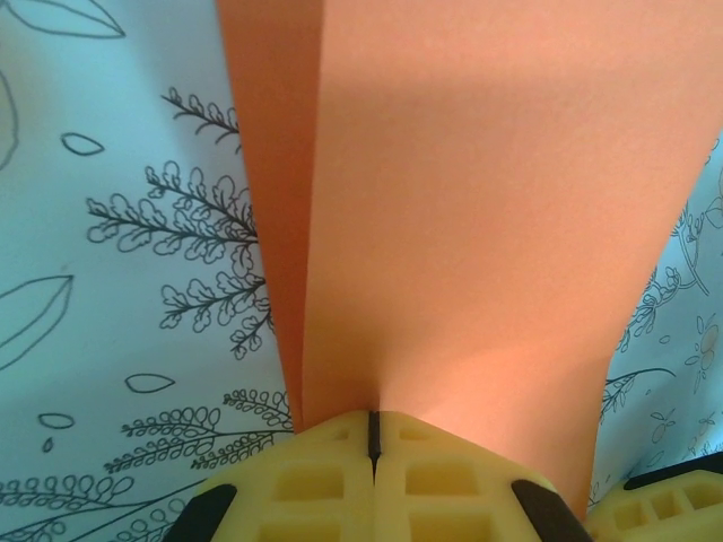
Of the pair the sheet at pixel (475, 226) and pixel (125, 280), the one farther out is the sheet at pixel (475, 226).
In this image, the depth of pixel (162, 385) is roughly 7 cm.
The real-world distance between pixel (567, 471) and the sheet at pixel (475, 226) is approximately 10 cm.
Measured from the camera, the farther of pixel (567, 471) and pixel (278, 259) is pixel (567, 471).
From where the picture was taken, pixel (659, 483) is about 15 cm away.
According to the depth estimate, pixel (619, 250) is 13 cm from the camera.
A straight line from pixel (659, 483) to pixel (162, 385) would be 17 cm long.
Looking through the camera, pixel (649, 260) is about 14 cm away.
